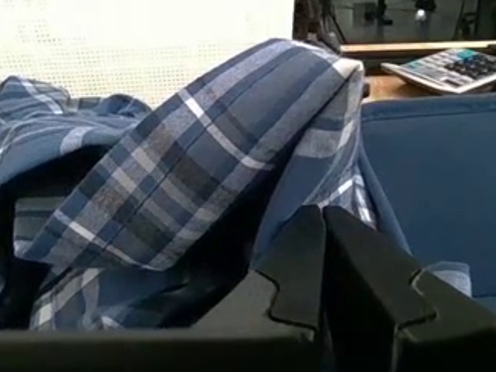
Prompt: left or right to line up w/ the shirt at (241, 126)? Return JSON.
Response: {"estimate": "left"}

